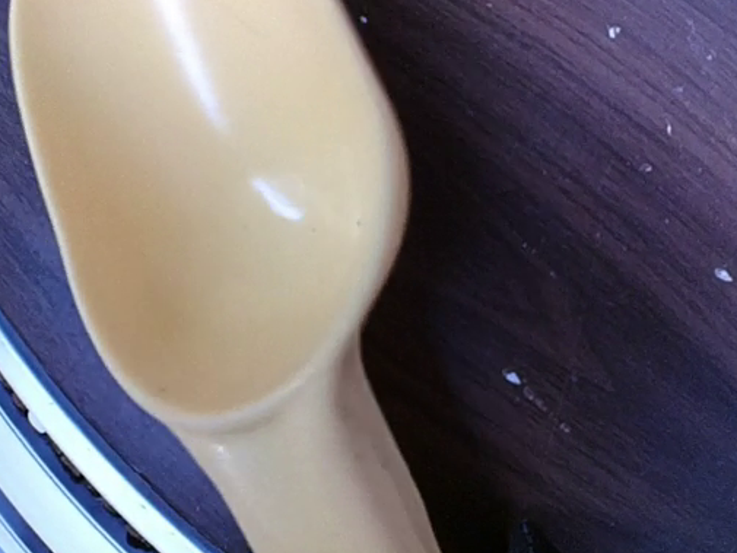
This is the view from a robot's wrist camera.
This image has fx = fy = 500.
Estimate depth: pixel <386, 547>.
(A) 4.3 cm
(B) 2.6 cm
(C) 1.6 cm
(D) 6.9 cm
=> (D)
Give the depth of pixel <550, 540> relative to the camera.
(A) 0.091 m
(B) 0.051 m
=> (A)
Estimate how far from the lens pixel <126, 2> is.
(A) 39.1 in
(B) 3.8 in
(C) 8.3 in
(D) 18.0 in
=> (B)
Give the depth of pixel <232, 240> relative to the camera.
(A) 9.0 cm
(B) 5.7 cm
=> (A)
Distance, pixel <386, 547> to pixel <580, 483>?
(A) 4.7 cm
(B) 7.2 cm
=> (A)
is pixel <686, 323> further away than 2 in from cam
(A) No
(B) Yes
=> (B)
